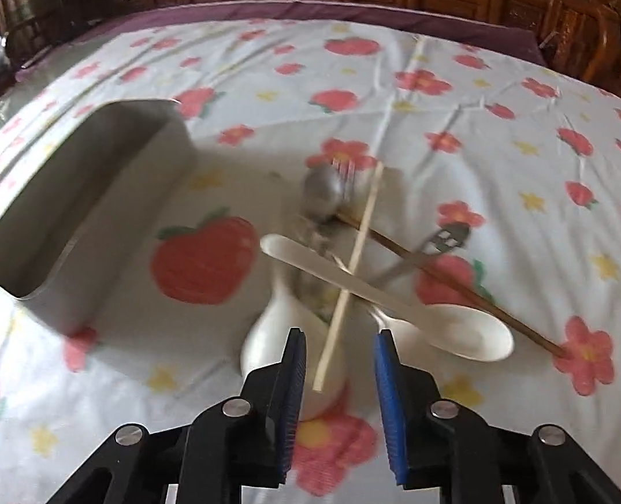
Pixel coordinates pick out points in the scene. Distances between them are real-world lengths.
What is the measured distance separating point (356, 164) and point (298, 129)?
0.074 metres

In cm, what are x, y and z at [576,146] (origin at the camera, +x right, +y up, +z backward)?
(29.4, 12.0, -30.3)

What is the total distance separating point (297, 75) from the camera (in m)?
0.397

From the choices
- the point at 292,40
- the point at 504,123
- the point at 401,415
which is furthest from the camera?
the point at 292,40

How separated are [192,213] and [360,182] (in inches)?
5.35

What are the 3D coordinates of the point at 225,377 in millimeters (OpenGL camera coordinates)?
(-50, -72, -193)

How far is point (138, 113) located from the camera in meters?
0.304

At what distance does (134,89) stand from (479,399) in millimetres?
537

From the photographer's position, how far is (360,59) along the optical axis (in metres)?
0.419

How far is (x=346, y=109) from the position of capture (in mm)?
344

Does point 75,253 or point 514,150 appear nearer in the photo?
point 75,253

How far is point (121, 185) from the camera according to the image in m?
0.223

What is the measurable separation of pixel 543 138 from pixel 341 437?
34.9 cm

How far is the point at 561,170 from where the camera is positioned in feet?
0.915

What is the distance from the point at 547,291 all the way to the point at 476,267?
56mm

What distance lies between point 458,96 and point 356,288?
29.2 centimetres

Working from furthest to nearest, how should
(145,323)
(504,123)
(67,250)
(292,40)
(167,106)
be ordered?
(292,40)
(504,123)
(167,106)
(145,323)
(67,250)

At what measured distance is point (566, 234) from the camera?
0.234 metres

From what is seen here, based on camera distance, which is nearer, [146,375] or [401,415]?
[401,415]

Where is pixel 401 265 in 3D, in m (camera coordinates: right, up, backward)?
(0.060, -0.009, -0.229)

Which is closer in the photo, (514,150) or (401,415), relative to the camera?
(401,415)

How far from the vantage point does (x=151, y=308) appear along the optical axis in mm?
223

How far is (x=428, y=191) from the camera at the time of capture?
26.8 centimetres
